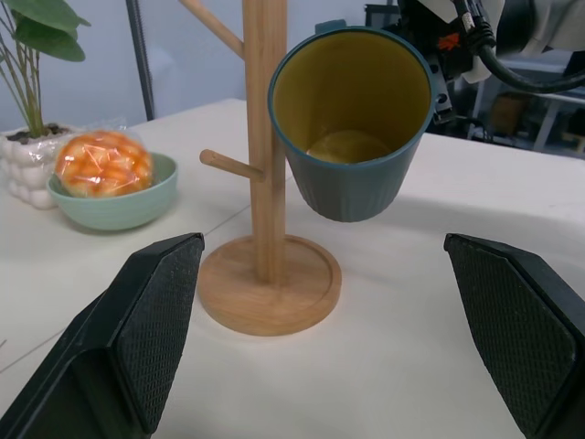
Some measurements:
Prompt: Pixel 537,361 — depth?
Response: Roughly 6.5 centimetres.

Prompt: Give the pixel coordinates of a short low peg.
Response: 225,163

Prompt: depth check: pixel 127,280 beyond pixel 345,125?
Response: No.

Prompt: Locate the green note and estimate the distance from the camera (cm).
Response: Not in this picture.

